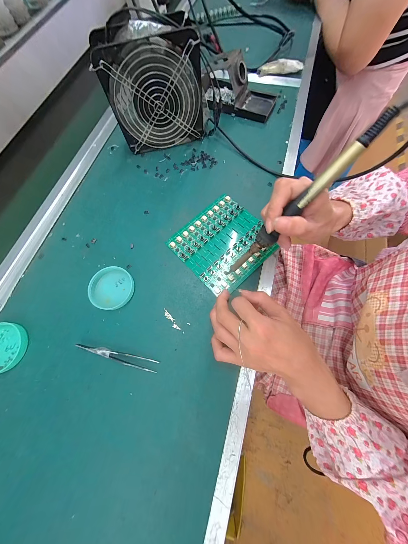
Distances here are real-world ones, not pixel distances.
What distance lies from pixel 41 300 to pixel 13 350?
7.5 cm

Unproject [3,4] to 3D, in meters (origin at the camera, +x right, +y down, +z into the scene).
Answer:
(-0.577, -0.766, 0.514)

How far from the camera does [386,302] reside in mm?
222

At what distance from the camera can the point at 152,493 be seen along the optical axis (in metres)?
0.21

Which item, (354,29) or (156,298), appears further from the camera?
(354,29)

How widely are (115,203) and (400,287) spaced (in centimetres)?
43.0

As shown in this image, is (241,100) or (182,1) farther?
(182,1)

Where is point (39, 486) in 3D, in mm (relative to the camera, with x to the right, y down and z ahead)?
(-194, 250, 218)

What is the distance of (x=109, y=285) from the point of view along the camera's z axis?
0.29 meters

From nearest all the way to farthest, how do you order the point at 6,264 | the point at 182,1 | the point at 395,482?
the point at 395,482 < the point at 6,264 < the point at 182,1

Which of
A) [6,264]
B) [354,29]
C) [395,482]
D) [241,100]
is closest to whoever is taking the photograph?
[395,482]

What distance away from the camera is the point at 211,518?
20.2 centimetres

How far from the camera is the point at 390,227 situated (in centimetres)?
28.8

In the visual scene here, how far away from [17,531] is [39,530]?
0.089 ft

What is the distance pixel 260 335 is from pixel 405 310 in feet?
0.50

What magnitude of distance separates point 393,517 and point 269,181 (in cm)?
42.9

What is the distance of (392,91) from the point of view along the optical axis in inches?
23.83

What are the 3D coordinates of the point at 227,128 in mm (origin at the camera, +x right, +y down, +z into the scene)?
(47, -299, 384)

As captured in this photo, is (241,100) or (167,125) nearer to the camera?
(167,125)

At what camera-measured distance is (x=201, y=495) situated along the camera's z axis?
0.21 metres

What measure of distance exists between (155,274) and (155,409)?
17.9 centimetres

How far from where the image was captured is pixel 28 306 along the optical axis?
28.5 cm

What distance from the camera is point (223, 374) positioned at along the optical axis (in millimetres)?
247
